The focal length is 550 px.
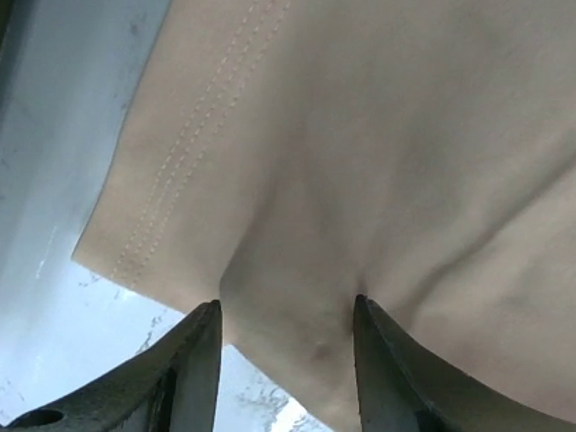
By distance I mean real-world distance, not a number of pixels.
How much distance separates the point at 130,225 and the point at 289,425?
88 millimetres

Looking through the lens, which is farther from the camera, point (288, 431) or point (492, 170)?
point (288, 431)

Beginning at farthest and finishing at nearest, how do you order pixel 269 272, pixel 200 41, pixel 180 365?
pixel 269 272
pixel 200 41
pixel 180 365

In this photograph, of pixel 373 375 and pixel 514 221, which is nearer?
pixel 373 375

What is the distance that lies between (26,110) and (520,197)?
129mm

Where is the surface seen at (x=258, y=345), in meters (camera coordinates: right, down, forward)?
(-0.009, 0.041, 0.171)

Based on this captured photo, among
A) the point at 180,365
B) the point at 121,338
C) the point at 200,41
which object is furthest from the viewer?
the point at 121,338

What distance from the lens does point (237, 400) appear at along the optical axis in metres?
0.185

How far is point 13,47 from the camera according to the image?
135 millimetres

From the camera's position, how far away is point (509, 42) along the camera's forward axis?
0.389 feet

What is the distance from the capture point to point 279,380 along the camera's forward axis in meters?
0.177

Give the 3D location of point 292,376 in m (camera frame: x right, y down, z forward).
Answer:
(0.001, 0.052, 0.175)

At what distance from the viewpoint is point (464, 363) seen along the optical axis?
0.160 metres

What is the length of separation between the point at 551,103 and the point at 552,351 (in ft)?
0.236

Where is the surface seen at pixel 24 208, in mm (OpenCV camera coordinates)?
(-78, -2, 164)

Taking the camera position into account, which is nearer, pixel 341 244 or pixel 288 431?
pixel 341 244

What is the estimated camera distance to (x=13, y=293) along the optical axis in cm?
18.1

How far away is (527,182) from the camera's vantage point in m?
0.132

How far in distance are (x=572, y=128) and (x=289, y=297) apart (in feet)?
0.279

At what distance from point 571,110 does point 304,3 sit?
0.063m

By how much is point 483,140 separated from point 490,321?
5.4 cm

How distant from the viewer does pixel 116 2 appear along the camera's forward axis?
0.131 metres

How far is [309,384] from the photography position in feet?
0.575
